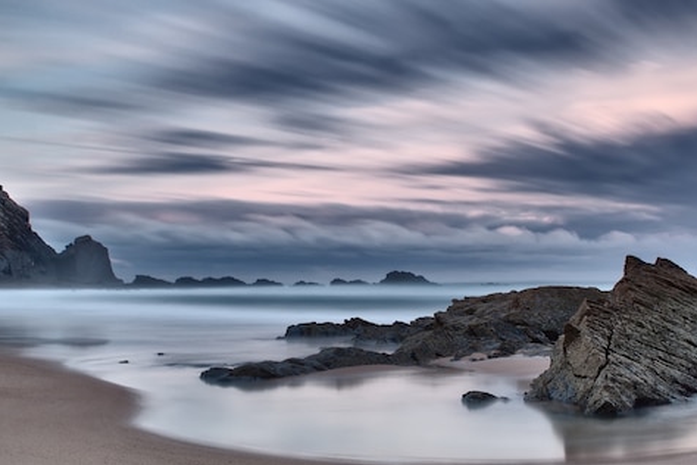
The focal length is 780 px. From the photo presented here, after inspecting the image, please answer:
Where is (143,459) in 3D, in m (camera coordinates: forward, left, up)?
(12.70, 3.25, -3.60)

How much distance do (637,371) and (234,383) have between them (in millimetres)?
11820

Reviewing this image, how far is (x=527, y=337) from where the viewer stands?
33712 millimetres

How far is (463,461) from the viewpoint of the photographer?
13.6 m

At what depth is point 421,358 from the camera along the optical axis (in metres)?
29.8

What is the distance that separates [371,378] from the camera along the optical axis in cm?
2473

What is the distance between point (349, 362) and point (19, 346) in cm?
1900

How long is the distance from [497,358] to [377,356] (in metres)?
4.80

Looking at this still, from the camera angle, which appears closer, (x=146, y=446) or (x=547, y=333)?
(x=146, y=446)

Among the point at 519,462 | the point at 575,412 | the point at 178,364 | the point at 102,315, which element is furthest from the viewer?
the point at 102,315

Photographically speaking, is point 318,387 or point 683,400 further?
point 318,387

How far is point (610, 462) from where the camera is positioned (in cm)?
1287

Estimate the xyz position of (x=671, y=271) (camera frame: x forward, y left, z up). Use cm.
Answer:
(2229, -936, -114)

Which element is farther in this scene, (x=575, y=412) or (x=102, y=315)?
(x=102, y=315)

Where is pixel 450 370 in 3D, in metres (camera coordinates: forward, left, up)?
(27.25, -3.57, -4.79)

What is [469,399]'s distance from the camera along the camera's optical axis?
783 inches

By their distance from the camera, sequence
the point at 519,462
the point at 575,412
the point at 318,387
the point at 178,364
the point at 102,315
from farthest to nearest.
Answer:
1. the point at 102,315
2. the point at 178,364
3. the point at 318,387
4. the point at 575,412
5. the point at 519,462

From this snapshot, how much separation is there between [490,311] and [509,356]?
8892mm

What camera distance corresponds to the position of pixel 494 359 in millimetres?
29325

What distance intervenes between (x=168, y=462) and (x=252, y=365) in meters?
12.3

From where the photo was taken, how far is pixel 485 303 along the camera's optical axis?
136 ft

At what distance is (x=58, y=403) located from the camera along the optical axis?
18324mm

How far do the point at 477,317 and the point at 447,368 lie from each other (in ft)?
36.4
